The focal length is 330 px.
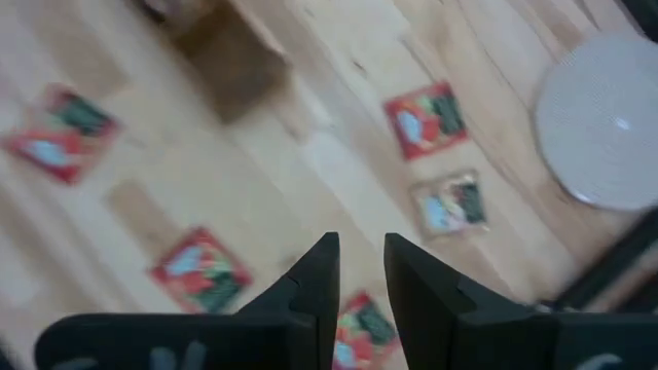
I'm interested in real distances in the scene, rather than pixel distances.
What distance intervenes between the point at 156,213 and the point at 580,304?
0.44 m

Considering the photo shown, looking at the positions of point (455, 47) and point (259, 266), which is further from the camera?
point (455, 47)

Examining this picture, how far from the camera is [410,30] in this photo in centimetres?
35.4

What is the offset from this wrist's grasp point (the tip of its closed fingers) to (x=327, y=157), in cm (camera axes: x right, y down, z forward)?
(-1.3, -4.8, 22.9)

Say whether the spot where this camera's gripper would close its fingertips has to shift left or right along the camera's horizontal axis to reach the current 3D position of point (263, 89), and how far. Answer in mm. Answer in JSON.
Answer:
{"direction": "left", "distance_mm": 70}

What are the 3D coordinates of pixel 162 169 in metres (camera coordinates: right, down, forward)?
(-0.161, -0.017, 0.321)

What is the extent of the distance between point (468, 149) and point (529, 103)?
0.09 metres

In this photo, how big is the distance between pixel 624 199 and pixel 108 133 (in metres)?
0.54

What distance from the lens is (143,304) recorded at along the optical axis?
0.31 m

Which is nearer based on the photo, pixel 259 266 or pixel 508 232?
pixel 259 266

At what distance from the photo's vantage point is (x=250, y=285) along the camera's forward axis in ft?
1.06

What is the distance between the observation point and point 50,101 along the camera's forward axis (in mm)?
312

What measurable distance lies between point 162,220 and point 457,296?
31.4cm

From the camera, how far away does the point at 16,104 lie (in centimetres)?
30.9

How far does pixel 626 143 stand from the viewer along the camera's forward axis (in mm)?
365

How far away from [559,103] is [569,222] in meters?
0.13

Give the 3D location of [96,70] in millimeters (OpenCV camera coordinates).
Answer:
(-225, -112, 318)

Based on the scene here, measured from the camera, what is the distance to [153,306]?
31.4cm

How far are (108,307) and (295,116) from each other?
25.4 centimetres

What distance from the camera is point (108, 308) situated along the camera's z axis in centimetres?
30.9

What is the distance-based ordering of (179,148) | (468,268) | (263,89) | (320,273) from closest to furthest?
1. (320,273)
2. (263,89)
3. (179,148)
4. (468,268)

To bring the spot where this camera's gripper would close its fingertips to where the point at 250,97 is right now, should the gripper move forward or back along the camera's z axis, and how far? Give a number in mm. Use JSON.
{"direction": "forward", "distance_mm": 183}

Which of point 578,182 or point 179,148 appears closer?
point 179,148

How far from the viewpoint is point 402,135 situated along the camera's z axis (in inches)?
13.59

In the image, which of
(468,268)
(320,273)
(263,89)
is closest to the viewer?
(320,273)

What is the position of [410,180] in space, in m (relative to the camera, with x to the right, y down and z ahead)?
(0.084, -0.007, 0.346)

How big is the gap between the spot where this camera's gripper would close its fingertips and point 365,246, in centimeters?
23.4
